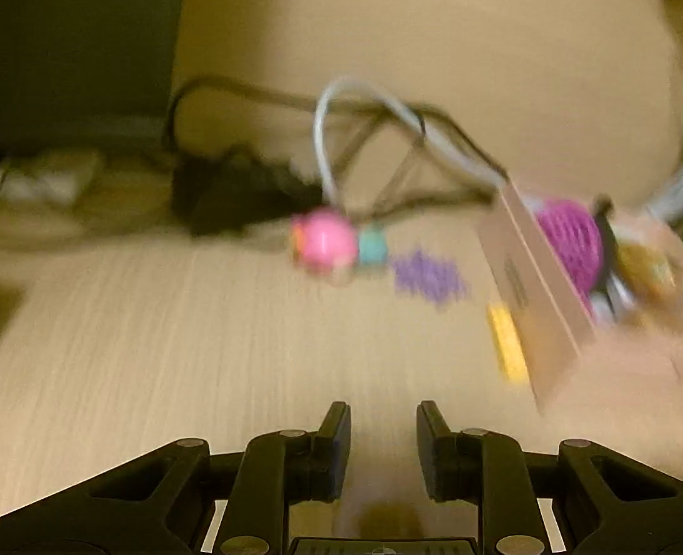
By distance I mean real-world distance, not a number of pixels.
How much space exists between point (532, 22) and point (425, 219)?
20.7 cm

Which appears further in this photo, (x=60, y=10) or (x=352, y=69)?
(x=352, y=69)

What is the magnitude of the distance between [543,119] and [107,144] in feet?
1.172

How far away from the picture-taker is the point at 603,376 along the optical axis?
248mm

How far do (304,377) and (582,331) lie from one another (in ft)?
0.536

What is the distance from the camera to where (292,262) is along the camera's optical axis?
1.134 feet

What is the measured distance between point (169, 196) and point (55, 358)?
0.184 meters

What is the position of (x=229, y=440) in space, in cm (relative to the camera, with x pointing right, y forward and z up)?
(-5.9, 22.4, -8.2)

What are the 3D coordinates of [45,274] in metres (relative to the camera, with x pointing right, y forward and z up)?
(-0.213, 0.287, 0.004)

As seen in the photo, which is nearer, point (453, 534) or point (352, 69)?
point (453, 534)

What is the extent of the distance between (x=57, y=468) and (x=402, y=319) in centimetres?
23.6

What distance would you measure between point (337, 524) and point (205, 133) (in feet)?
1.098

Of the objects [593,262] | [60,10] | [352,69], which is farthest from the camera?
[352,69]

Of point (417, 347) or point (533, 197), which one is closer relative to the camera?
point (417, 347)

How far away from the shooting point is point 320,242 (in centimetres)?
31.8

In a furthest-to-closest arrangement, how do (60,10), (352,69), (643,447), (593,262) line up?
(352,69) > (593,262) > (643,447) > (60,10)

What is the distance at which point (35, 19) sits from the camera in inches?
7.60

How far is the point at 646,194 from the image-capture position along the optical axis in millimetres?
420

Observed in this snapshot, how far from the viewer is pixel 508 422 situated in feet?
0.849

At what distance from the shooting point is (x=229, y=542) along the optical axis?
0.061m

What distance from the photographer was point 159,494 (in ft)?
0.228

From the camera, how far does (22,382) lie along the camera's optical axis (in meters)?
0.220

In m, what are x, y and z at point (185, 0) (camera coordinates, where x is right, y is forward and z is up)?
(-0.133, 0.322, 0.227)
